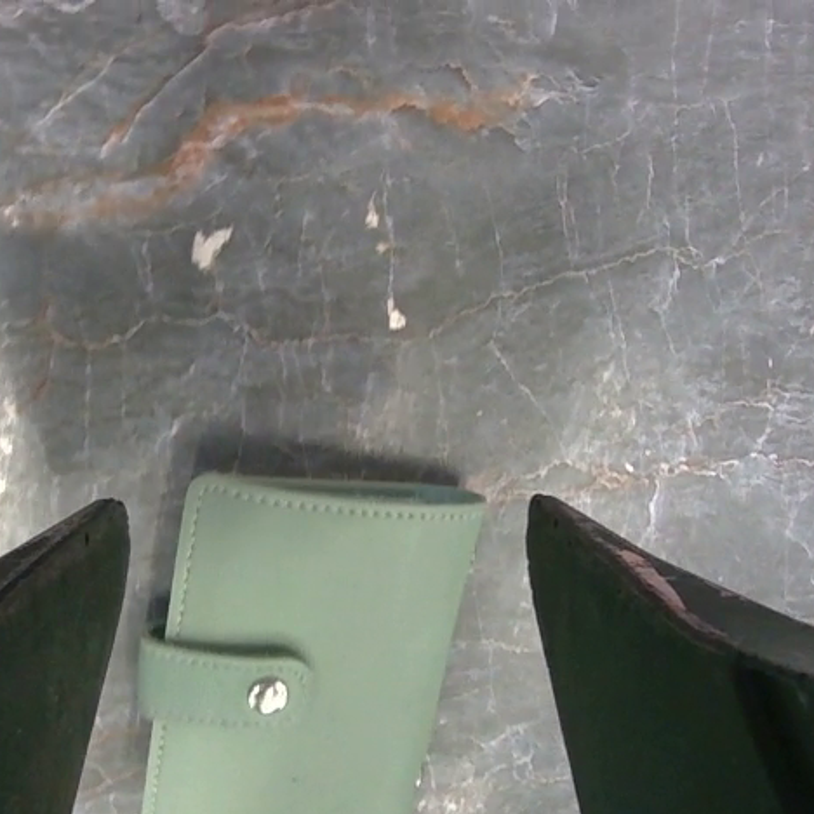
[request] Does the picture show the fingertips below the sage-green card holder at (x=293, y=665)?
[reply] no
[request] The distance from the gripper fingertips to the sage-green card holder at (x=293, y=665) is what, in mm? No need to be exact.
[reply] approximately 60mm
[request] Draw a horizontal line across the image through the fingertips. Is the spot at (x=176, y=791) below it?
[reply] yes
